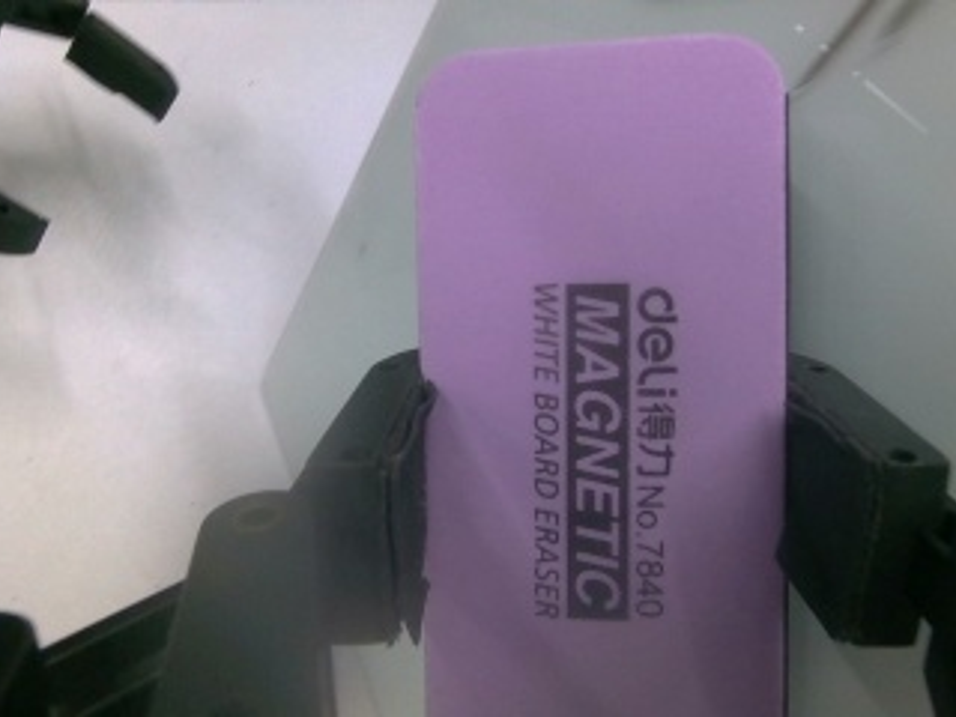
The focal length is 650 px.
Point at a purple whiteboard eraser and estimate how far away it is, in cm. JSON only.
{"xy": [601, 147], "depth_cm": 8.6}
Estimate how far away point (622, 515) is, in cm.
8.7
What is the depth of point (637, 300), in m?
0.09
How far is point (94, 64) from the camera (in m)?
0.26
